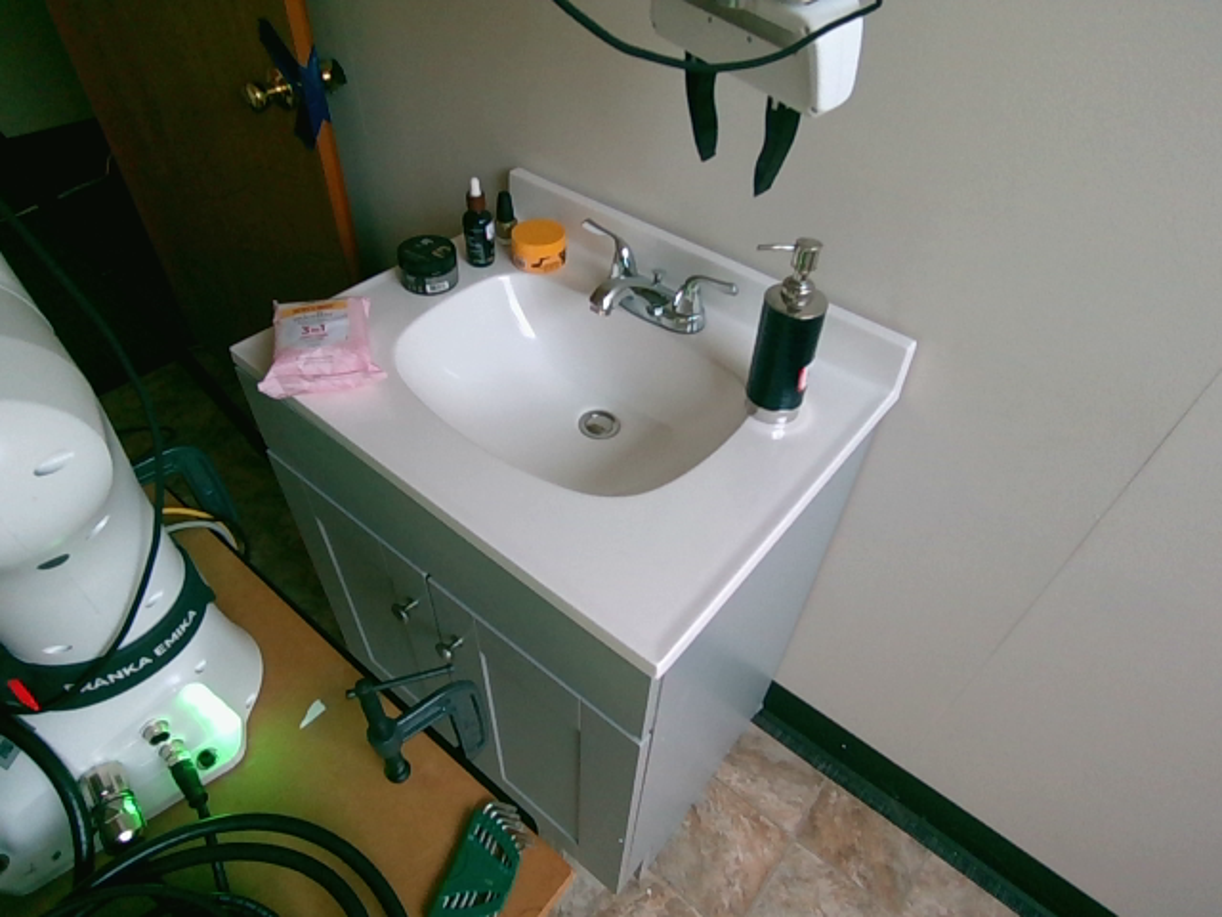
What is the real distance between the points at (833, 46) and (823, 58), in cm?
0.9
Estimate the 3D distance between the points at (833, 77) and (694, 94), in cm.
15.9
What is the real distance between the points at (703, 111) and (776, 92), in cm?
11.2
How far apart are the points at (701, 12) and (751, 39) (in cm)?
5.6
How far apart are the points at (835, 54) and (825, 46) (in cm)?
1.2
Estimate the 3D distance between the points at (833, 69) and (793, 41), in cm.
3.7
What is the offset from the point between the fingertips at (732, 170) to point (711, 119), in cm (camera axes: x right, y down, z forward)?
-2.0, -4.6, -0.3
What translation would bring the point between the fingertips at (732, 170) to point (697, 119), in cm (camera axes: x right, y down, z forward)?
-3.3, -4.1, -1.3
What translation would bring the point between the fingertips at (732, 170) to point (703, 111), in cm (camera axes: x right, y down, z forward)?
-2.8, -4.7, -1.5
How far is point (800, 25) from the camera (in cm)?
51.6
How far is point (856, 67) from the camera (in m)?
0.537
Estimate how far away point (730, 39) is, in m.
0.577
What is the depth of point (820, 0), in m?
0.495
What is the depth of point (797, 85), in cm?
54.7
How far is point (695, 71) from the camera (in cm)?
63.7
